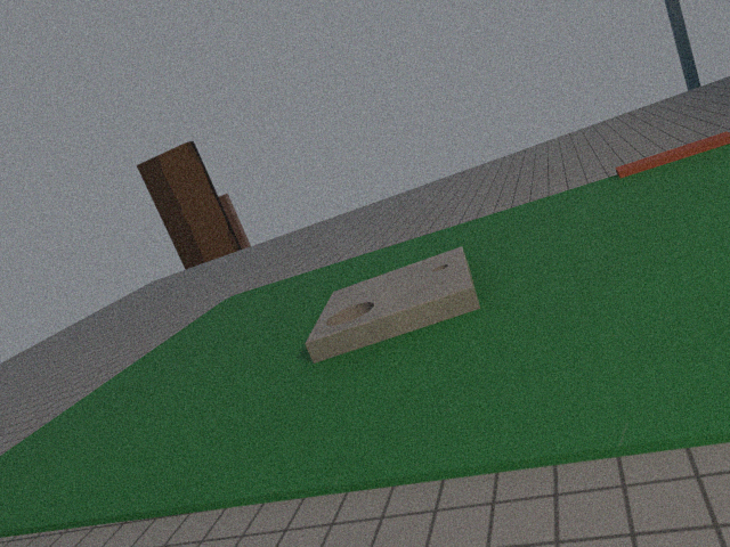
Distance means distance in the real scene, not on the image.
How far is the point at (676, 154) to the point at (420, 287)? 9.2 inches.
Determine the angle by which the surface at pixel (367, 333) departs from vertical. 0°.
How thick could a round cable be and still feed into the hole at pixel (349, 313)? 1.1 inches.
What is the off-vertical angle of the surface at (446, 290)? 88°.
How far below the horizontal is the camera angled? 12°.
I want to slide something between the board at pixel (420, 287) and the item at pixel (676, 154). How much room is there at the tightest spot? 5.9 inches.
